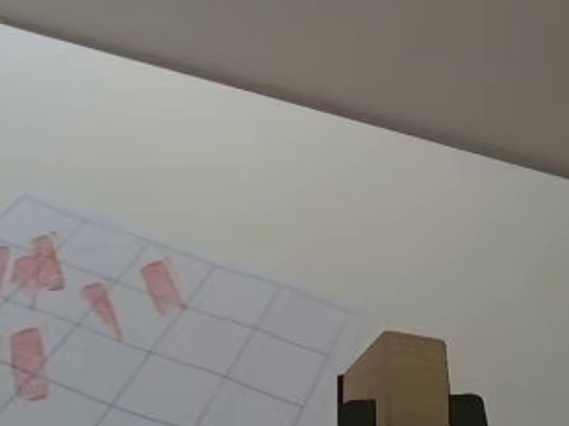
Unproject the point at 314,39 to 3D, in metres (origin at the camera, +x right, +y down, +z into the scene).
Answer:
(0.022, -0.121, 0.516)

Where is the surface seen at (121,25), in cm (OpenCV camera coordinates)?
(-11.7, -13.8, 56.0)

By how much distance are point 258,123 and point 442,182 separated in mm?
132

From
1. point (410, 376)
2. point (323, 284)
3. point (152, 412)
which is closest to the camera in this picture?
point (410, 376)

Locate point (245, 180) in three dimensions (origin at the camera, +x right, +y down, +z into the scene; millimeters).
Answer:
(-23, -20, 461)

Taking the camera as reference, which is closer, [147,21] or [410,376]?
[410,376]

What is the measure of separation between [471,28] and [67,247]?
284mm

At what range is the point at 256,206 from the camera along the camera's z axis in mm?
444

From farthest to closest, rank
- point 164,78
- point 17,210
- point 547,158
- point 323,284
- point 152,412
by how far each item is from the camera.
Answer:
point 164,78
point 547,158
point 17,210
point 323,284
point 152,412

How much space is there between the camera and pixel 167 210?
0.436m

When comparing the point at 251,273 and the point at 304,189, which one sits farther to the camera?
the point at 304,189

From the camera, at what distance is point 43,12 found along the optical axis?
1.886 ft

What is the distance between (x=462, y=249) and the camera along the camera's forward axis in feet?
1.399

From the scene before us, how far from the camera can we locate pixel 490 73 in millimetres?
486

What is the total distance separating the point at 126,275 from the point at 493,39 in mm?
276

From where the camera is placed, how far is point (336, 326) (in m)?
0.378

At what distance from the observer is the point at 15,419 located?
0.330 meters

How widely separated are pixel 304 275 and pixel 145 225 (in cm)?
9.6

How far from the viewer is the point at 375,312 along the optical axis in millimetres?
387

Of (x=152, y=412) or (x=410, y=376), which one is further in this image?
(x=152, y=412)

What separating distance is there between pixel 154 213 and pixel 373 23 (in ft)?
0.642

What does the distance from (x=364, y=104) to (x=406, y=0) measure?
8.3 cm

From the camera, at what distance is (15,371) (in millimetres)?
349
